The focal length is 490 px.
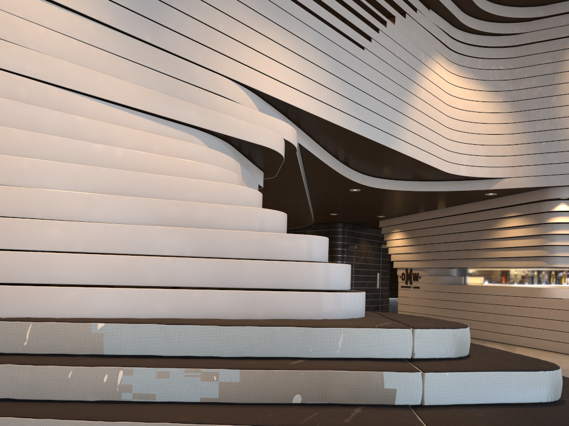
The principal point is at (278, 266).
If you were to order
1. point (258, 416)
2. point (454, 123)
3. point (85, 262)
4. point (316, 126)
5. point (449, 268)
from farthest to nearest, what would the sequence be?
point (449, 268), point (454, 123), point (316, 126), point (85, 262), point (258, 416)

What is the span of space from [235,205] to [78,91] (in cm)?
127

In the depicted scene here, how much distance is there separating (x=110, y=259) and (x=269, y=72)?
2780 mm

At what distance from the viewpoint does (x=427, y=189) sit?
8458 mm

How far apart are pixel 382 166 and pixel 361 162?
410 millimetres

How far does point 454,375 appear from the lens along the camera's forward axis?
2.36 m

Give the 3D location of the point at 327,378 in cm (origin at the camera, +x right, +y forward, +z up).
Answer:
(23, 231, -53)

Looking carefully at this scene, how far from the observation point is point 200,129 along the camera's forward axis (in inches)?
158

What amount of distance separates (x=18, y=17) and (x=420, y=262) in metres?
9.95

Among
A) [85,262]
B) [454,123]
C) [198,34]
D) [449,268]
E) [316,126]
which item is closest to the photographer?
[85,262]

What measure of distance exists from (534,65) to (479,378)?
7.40 meters

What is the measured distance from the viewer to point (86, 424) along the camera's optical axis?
6.63ft

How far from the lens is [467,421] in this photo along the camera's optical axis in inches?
84.1

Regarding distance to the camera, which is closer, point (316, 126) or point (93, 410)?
point (93, 410)

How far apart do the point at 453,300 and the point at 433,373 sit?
873 centimetres

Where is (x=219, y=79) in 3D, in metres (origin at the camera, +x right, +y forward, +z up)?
(-0.51, 4.20, 1.60)

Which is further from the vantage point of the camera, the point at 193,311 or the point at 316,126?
the point at 316,126

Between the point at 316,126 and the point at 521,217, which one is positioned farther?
the point at 521,217

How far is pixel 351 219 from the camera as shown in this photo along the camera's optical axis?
42.2ft

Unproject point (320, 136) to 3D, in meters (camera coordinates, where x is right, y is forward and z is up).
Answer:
(0.52, 6.01, 1.59)

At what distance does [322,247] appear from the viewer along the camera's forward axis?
10.6 feet

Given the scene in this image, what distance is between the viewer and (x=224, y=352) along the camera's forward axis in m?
2.48

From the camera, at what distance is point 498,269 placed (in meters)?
9.85
